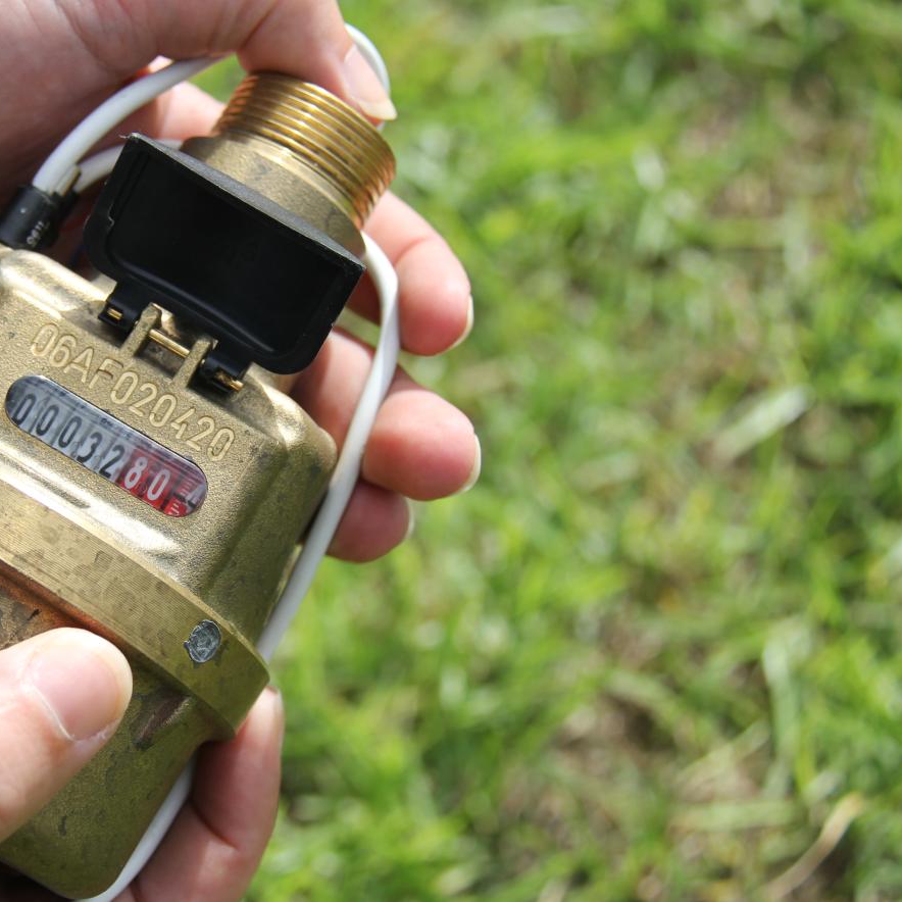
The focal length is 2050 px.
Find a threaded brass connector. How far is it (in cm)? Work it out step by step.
Pixel: (314, 135)
Opposite edges: (239, 87), (389, 183)
Size in pixels = sqrt((389 - 239)^2 + (183 - 87)^2) = 178 px
Actual size: about 3.3 cm
Depth = focal length * actual size / size in pixels = 2050 * 3.3 / 178 = 38.0 cm
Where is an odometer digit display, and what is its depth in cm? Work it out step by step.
Pixel: (105, 446)
Opposite edges: (9, 388), (200, 502)
Size in pixels = sqrt((200 - 9)^2 + (502 - 388)^2) = 222 px
Actual size: about 3.7 cm
Depth = focal length * actual size / size in pixels = 2050 * 3.7 / 222 = 34.2 cm
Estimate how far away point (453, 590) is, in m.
0.520
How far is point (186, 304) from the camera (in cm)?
35.8
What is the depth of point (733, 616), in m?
0.519
